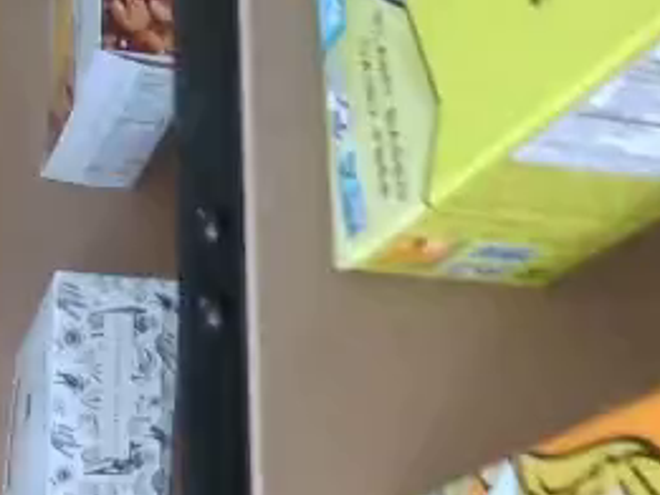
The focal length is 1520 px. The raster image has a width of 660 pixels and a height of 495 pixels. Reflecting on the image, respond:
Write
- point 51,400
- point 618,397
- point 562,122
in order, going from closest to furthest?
1. point 562,122
2. point 618,397
3. point 51,400

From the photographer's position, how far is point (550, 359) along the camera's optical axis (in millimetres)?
331

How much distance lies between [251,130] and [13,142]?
0.71 metres

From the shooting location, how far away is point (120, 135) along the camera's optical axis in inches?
36.21

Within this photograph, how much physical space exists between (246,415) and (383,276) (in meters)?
0.04

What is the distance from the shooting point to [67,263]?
99.0 centimetres

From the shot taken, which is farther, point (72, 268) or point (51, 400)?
point (72, 268)

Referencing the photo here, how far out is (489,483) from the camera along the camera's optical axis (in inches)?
9.95

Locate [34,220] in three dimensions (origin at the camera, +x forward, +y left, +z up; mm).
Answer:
(997, 190, 16)

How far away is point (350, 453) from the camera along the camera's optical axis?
31.0 centimetres

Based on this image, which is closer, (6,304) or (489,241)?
(489,241)

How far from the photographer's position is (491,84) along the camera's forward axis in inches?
10.16

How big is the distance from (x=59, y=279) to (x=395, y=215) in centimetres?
52.6

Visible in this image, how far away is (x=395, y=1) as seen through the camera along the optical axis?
29.5 centimetres

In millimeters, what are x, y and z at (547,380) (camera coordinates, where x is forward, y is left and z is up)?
(329, -47, -29)

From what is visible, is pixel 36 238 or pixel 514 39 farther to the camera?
pixel 36 238

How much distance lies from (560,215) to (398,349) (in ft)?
0.17

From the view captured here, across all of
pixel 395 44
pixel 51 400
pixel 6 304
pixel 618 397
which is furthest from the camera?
pixel 6 304

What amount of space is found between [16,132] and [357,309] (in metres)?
0.73

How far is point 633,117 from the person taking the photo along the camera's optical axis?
0.24 m

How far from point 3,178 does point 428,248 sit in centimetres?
73.6

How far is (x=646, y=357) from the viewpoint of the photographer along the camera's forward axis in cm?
33.9

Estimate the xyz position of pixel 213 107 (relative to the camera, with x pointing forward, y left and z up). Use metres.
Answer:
(0.357, 0.027, 0.032)
